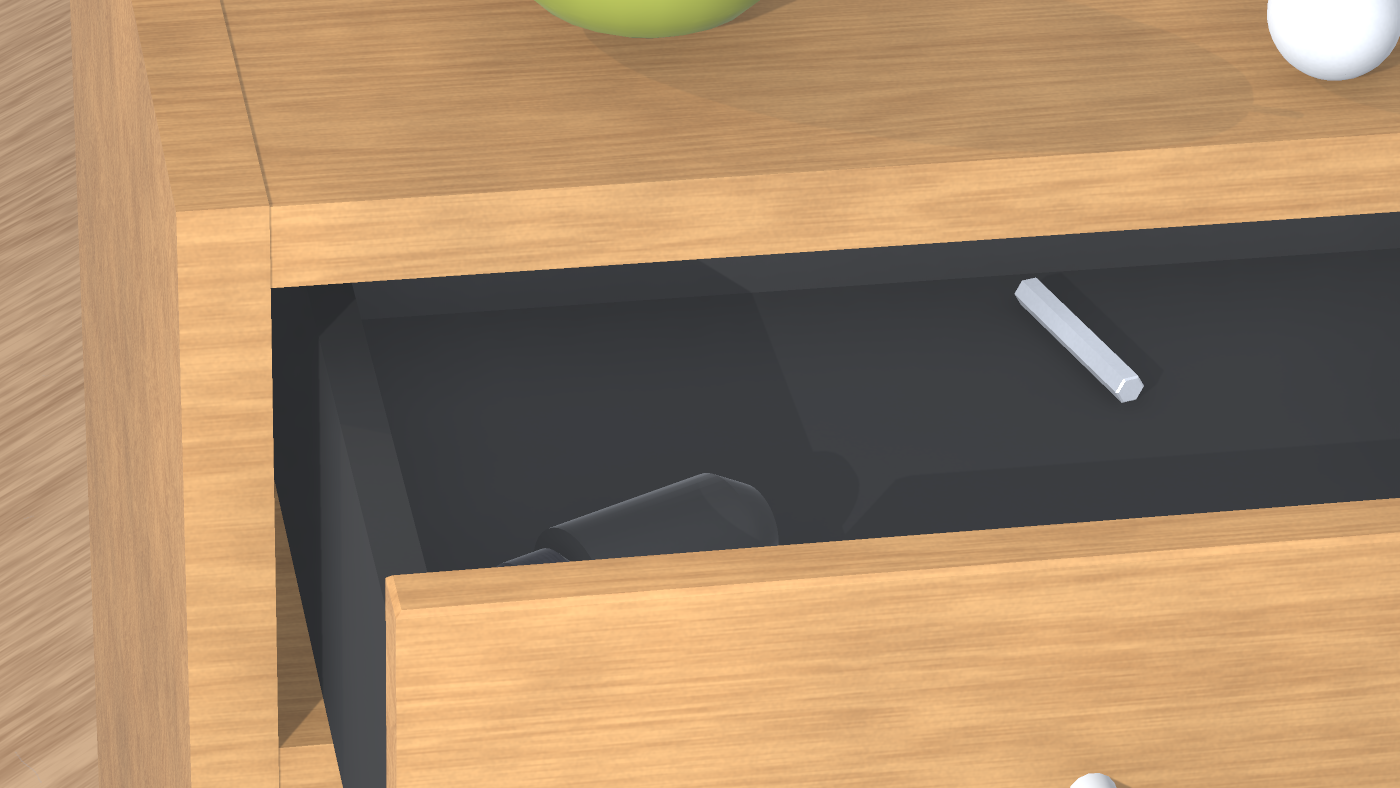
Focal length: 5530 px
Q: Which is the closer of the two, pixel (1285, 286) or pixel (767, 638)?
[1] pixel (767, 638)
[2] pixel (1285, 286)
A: [1]
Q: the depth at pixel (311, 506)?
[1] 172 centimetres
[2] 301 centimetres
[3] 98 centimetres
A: [3]
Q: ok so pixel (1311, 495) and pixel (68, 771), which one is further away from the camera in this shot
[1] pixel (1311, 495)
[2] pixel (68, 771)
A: [2]
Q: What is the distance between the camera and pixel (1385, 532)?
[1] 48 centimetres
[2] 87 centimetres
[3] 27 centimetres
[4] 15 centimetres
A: [2]
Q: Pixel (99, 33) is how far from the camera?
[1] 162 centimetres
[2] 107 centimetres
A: [2]
